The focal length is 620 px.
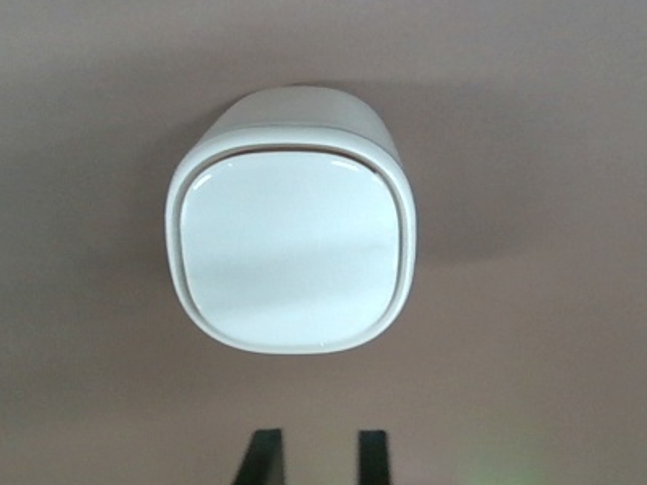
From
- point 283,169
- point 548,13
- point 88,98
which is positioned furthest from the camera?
point 88,98

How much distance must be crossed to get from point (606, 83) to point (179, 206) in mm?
292

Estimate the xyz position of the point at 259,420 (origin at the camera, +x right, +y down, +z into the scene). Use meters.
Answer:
(-0.056, 0.158, 0.553)

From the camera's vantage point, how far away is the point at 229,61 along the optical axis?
0.409 m

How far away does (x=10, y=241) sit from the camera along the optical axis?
1.568 ft

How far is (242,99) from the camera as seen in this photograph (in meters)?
0.405

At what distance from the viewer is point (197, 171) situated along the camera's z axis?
31.1 cm

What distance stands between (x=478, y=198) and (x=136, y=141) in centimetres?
24.7

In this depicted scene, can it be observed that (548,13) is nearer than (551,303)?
Yes

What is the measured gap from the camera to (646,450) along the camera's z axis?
557mm

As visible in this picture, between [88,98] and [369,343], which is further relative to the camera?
[369,343]

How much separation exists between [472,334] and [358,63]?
0.787 feet

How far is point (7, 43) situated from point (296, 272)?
0.252 m

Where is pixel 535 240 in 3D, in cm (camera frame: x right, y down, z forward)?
(16.3, -0.2, 46.1)

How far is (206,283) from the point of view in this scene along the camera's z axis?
341mm

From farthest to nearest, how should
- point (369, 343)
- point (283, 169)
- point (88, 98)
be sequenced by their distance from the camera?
point (369, 343) → point (88, 98) → point (283, 169)

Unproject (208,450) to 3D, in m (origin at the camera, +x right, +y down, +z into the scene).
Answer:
(-0.105, 0.191, 0.572)

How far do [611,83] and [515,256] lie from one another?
14.3 cm

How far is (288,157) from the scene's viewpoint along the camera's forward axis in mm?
302

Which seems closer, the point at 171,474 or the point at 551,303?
the point at 551,303

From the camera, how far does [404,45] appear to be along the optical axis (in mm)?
400

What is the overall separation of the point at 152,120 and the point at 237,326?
16.7cm

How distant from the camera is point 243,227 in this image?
0.322 m
